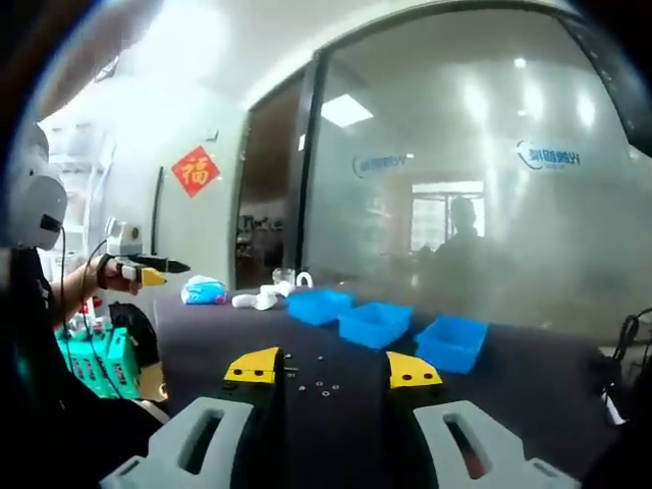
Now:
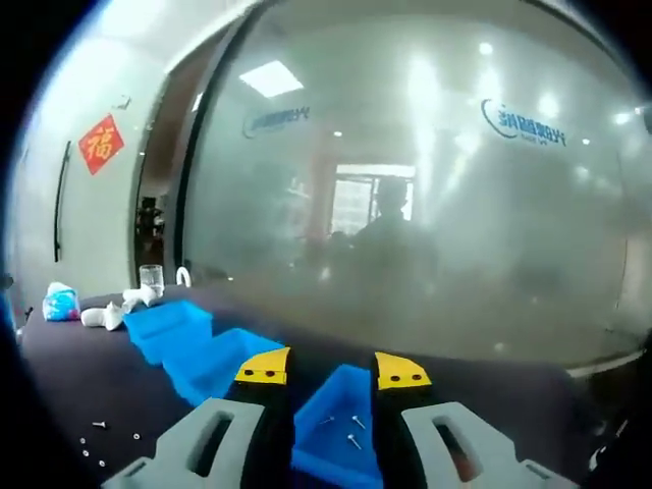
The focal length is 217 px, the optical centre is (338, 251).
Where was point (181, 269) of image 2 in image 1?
[303, 273]
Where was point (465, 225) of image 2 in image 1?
[510, 234]
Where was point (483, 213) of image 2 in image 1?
[521, 225]
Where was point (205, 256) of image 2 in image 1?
[320, 264]
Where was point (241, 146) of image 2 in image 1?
[354, 181]
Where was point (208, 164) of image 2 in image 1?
[324, 193]
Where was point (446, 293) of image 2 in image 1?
[501, 280]
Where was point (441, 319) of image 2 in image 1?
[499, 298]
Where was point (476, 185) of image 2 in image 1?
[516, 207]
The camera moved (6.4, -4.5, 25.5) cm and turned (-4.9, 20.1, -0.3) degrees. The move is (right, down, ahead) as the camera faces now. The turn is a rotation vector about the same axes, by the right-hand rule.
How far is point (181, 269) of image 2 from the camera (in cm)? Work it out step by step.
Same point in image 1: (303, 273)
Lens distortion: too large to triangulate
Depth by eye ≈ 63.4 cm
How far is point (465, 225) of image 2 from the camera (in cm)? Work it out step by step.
Same point in image 1: (510, 234)
Lens distortion: too large to triangulate
Depth by eye ≈ 36.0 cm
